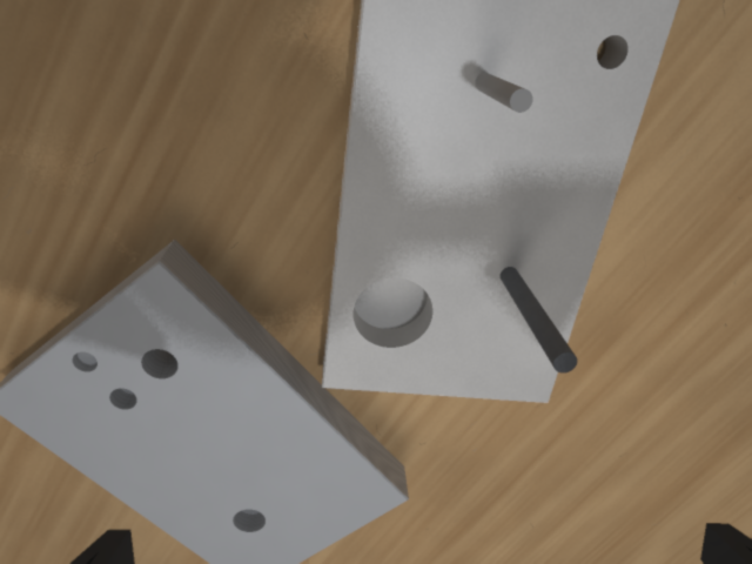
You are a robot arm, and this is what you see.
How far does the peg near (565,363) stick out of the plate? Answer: 4.5 cm.
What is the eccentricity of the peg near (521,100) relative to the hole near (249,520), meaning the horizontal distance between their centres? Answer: 16.1 cm.
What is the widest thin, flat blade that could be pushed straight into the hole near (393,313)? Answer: 2.4 cm.
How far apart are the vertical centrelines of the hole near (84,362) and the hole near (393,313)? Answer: 9.1 cm.
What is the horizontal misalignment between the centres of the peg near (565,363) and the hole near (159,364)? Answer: 10.6 cm.
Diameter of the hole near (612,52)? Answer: 0.8 cm.
